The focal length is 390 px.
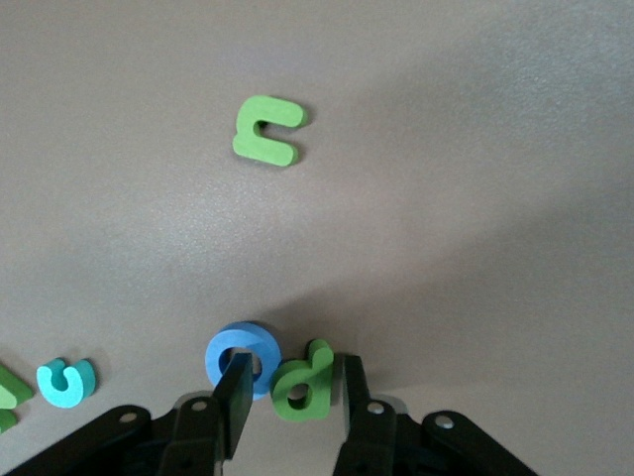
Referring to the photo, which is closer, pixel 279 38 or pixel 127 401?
pixel 279 38

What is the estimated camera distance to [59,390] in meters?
0.178

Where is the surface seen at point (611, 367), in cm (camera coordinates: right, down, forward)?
(11.0, 4.7, 14.4)

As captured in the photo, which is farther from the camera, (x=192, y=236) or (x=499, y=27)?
(x=192, y=236)

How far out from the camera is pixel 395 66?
13.6cm

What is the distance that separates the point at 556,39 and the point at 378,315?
115mm

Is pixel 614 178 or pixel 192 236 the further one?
pixel 192 236

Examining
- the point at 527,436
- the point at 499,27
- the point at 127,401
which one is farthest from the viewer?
the point at 127,401

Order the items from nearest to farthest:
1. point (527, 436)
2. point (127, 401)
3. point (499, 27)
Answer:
point (499, 27), point (527, 436), point (127, 401)

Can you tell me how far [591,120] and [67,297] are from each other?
0.225 meters

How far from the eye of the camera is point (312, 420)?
16.8cm

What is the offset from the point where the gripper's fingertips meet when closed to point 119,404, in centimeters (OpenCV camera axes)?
(-8.6, 1.5, 1.8)

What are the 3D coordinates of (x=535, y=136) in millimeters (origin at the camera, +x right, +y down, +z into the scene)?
(75, -37, 133)

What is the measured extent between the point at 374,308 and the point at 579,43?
116 mm

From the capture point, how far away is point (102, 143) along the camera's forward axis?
0.159 metres

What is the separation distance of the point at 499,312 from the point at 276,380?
9.2 centimetres

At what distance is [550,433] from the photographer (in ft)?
0.499

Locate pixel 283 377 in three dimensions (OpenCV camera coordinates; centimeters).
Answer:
(-1.5, 5.4, 15.3)

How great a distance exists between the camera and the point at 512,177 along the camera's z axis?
0.449ft

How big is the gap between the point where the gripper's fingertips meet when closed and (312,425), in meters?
0.020

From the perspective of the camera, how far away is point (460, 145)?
0.452 ft

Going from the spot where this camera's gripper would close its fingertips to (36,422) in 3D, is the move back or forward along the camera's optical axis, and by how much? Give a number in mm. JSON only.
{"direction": "forward", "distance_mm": 28}

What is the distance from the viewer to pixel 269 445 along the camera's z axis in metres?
0.173

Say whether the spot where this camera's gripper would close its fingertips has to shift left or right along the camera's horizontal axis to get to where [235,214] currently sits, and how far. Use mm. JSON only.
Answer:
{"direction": "left", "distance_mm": 24}

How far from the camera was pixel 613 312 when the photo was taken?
0.140m

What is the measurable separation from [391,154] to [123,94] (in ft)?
0.362
